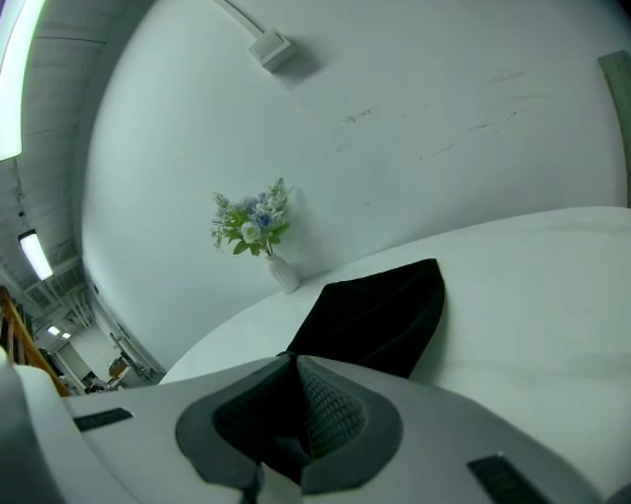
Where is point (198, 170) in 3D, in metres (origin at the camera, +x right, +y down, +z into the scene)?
(-0.390, -0.286, 0.523)

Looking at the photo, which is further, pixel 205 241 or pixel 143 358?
pixel 143 358

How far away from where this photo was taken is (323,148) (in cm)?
42.5

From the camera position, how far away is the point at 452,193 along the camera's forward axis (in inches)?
15.05

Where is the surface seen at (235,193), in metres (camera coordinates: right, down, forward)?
(-0.243, -0.185, 0.522)

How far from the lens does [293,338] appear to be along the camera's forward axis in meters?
0.303

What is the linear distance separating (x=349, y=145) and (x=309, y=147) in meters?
0.098

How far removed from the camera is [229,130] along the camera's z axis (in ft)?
1.482

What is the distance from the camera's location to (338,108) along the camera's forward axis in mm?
381

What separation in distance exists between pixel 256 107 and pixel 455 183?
1.757 ft

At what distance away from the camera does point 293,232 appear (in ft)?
1.722

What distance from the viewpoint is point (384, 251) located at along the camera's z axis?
466 millimetres

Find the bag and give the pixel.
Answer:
[382,311]

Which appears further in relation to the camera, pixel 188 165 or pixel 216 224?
pixel 188 165

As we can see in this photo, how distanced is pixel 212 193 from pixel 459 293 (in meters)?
0.681

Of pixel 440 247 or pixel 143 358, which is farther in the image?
pixel 143 358

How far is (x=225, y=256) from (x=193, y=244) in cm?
17.7

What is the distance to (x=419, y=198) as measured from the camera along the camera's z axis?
1.344 feet
